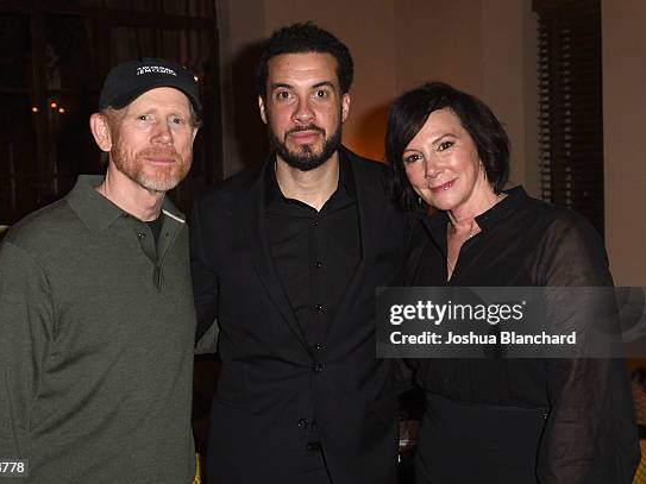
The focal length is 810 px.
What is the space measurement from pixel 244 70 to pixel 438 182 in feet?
12.1

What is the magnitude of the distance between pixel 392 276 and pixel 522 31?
10.0 ft

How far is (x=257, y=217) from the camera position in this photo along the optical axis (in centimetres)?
209

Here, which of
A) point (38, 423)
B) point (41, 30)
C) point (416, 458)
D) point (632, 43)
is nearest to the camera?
point (38, 423)

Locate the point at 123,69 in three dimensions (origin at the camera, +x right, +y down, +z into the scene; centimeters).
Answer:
(-45, -39, 182)

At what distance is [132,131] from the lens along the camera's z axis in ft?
5.91

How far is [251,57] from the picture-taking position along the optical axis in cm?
524

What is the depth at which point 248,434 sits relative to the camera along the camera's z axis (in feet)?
6.74

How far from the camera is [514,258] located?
1.76 meters

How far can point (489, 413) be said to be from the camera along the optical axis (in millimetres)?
1781

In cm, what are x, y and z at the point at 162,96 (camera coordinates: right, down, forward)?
(-36, -33, 182)

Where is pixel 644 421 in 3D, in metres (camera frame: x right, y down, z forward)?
(1.11, 0.62, 2.80)

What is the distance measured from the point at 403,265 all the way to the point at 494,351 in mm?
424

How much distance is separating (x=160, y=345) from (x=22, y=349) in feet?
0.96

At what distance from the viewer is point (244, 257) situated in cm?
206

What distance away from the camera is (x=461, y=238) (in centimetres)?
194

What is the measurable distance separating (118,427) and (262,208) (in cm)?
70

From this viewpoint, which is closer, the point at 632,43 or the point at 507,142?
the point at 507,142

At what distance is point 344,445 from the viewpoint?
202 centimetres

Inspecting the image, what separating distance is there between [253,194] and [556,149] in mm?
2935

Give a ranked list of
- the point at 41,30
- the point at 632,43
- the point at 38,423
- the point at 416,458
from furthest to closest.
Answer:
the point at 41,30 > the point at 632,43 > the point at 416,458 > the point at 38,423

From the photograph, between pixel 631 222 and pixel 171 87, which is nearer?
pixel 171 87
